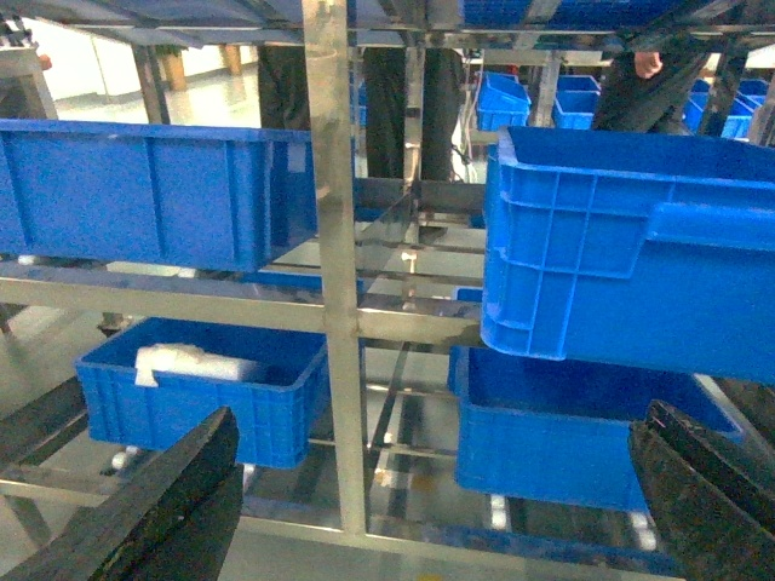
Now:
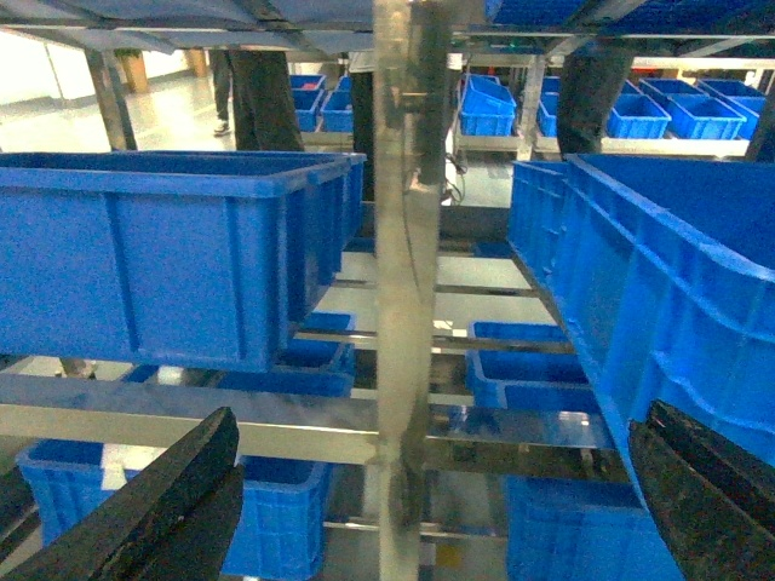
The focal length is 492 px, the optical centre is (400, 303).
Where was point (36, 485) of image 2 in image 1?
[86, 382]
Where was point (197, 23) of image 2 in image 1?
[220, 22]
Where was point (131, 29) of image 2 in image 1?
[169, 28]
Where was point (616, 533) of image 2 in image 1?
[538, 432]
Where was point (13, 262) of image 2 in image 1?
[81, 188]
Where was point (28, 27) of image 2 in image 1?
[87, 26]
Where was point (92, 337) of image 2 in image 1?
[132, 244]
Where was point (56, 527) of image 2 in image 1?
[99, 418]
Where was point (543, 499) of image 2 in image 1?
[479, 403]
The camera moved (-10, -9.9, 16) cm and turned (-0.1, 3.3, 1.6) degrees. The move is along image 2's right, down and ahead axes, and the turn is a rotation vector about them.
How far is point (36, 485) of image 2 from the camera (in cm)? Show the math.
Same point in image 1: (86, 382)
Lens distortion: small
Corrected for the turn = (86, 382) rotated by (0.1, -3.3, -1.6) degrees = (47, 394)
Disparity in y = 394 - 485 = -91 px
Pixels from centre = 394 - 303 = 91 px
Depth = (focal length × move down - pixels from centre × move ahead) / disparity = (492 × (-9.9) - 91 × 16) / (-91) = (-4870.8 - 1456) / (-91) = -6326.8 / (-91) = 69.5 cm
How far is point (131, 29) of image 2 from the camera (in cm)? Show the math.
Same point in image 1: (169, 28)
Lens distortion: small
Corrected for the turn = (169, 28) rotated by (0.1, -3.3, -1.6) degrees = (125, 26)
Disparity in x = 125 - 131 = -6 px, too small to triangulate
Depth ≈ 76.5 cm
